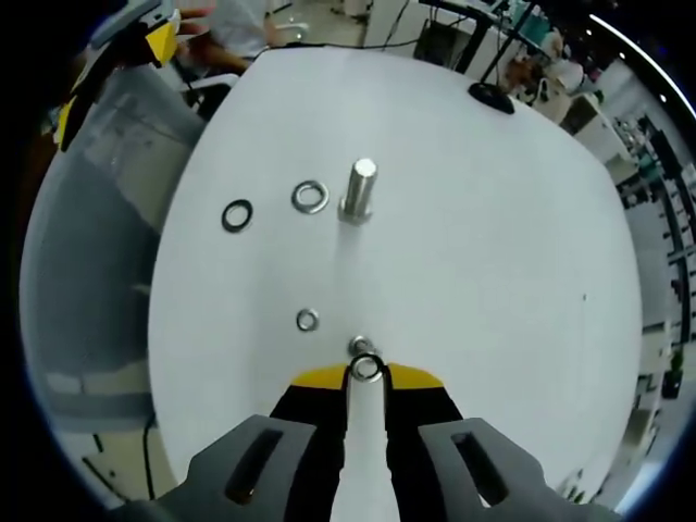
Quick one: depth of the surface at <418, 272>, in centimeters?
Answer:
20.2 centimeters
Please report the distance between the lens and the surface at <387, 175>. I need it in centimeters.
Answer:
22.4 centimeters
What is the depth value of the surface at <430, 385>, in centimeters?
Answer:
8.0 centimeters
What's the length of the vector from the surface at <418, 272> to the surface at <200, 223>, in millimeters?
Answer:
216 millimeters
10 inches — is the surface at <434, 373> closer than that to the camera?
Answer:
yes
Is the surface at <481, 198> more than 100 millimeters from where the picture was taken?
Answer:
yes
